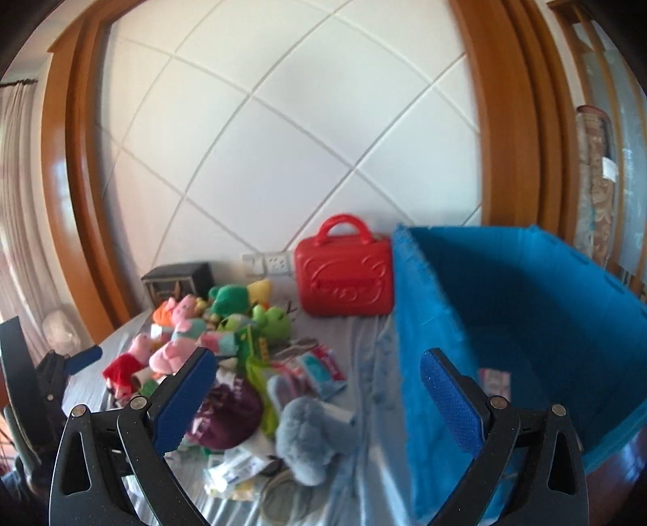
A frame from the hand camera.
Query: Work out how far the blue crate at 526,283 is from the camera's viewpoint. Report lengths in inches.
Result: 19.2 inches
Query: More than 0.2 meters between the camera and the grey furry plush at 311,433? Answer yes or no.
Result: yes
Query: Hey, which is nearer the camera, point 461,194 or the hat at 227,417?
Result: the hat at 227,417
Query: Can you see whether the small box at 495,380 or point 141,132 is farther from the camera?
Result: point 141,132
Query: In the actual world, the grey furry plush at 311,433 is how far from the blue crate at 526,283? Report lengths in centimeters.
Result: 62.1 centimeters
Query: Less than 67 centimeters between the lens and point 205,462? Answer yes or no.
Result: yes
